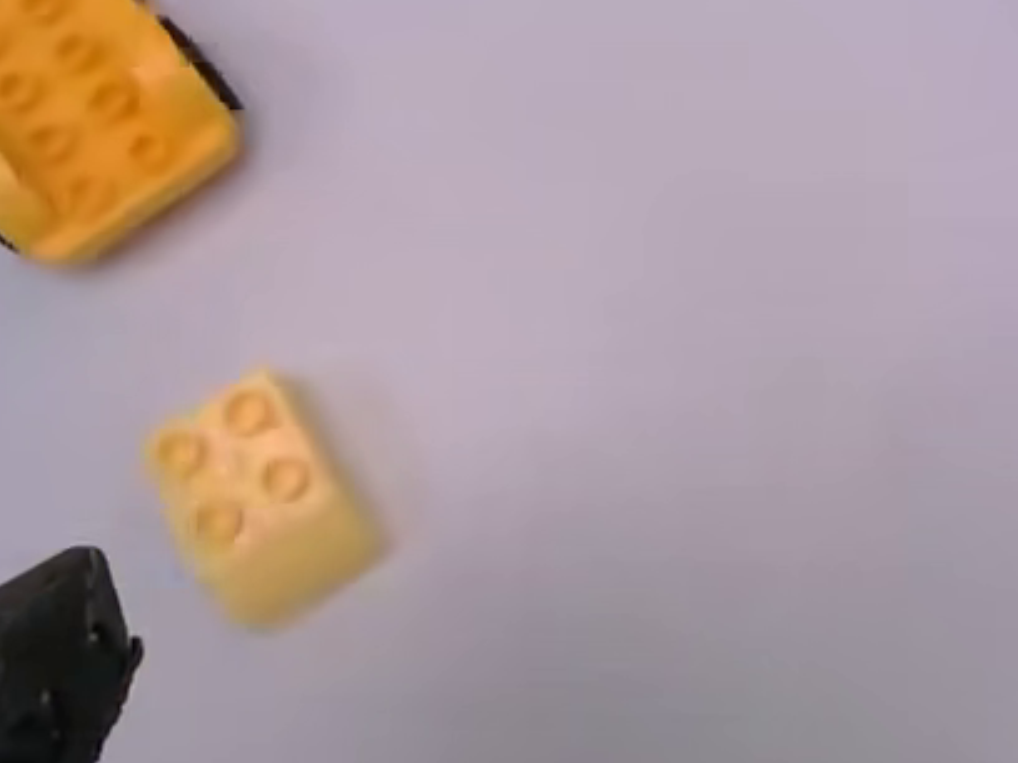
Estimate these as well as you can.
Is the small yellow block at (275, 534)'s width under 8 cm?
yep
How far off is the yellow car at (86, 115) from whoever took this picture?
Roughly 22.3 cm.
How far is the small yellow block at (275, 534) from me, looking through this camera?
The depth is 20.2 cm.
